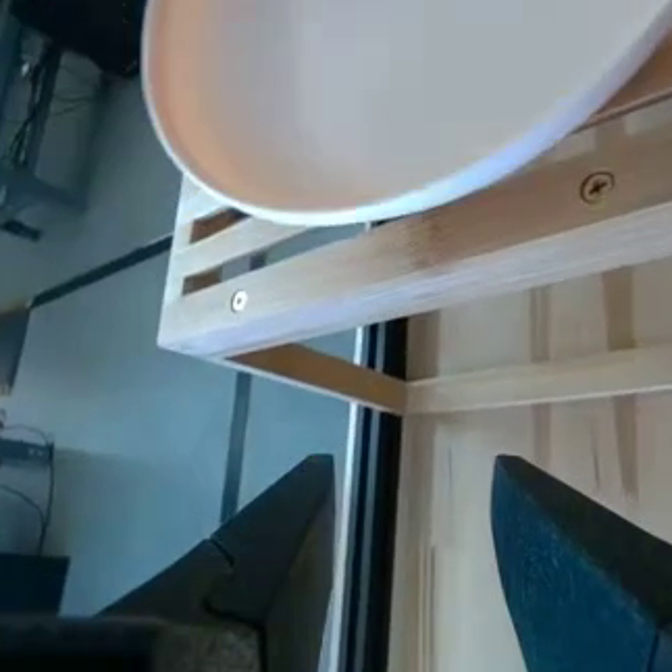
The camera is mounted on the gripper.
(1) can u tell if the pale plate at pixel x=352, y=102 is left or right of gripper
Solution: left
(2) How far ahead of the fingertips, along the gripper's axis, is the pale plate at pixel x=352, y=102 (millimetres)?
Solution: 127 millimetres
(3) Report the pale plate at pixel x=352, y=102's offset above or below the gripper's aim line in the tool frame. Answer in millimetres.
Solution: 62 millimetres up
